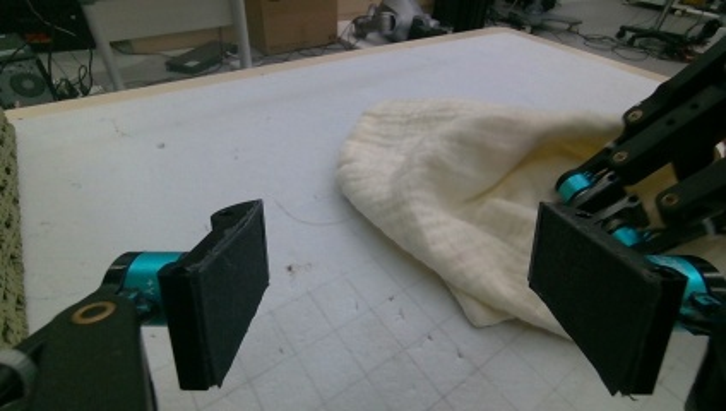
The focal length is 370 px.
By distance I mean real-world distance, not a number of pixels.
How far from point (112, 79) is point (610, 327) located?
190.8cm

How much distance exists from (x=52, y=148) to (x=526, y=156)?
0.317 metres

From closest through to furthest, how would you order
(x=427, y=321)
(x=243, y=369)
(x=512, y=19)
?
(x=243, y=369), (x=427, y=321), (x=512, y=19)

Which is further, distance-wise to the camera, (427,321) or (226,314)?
(427,321)

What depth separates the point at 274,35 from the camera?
2204mm

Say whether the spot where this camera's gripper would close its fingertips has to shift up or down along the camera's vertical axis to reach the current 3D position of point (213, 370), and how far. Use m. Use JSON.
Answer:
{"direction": "down", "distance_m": 0.023}

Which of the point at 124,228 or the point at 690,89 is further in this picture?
the point at 124,228

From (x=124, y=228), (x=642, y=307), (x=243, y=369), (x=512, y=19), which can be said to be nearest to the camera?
(x=642, y=307)

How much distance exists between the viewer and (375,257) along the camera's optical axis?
0.198 metres

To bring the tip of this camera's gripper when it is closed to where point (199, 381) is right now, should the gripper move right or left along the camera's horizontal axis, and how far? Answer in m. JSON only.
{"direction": "left", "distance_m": 0.040}

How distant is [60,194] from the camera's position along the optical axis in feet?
0.734

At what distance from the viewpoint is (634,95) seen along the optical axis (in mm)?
396

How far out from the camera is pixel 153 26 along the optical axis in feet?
5.105

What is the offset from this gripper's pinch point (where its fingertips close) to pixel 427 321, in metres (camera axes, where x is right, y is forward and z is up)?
(0.020, 0.057, -0.045)

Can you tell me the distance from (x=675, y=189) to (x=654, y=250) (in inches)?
1.06

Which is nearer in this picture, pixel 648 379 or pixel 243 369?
pixel 648 379

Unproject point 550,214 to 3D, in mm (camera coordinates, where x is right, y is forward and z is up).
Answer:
(47, 93, -2)

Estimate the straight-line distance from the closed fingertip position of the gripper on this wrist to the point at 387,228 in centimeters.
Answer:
8.7

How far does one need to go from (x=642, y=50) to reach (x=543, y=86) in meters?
3.232

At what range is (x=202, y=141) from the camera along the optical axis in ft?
0.911

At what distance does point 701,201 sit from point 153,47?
2602 millimetres

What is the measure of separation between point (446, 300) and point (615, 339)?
0.370 ft

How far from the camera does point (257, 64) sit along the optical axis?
6.932 feet

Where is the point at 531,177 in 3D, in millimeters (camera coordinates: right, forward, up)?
(96, 211, 16)

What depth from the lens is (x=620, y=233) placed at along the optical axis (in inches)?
6.29

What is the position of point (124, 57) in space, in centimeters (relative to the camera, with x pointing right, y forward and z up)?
(-137.2, 211.4, 85.1)

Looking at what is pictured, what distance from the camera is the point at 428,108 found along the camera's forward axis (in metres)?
0.255
